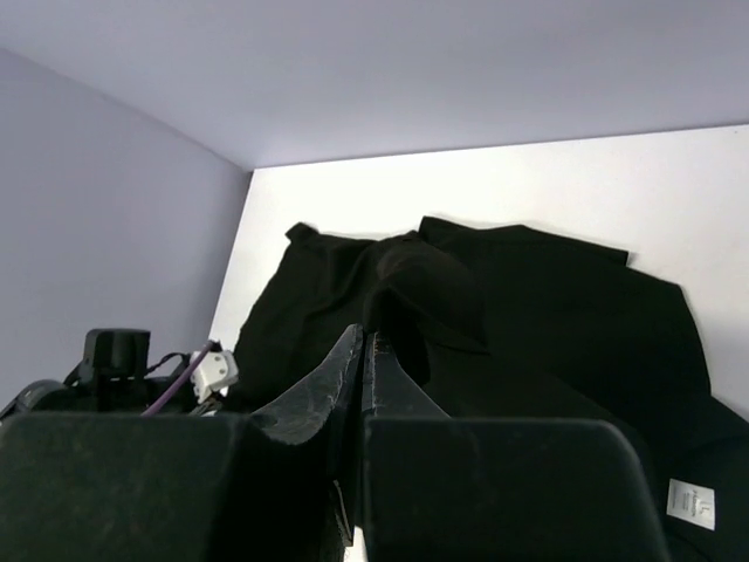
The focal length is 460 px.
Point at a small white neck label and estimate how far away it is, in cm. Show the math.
Pixel: (691, 502)
Edges: (687, 521), (697, 486)
Size in the image = √((697 − 687)² + (521 − 486)²) = 36 px
Real size ≈ 3.0 cm
Depth = focal length × real size ÷ size in the image = 460 × 3.0 ÷ 36 = 38.3 cm
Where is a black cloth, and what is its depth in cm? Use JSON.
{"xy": [513, 321], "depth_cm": 51.8}
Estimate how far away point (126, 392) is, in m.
0.568
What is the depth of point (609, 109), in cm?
46.1
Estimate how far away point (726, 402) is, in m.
0.389
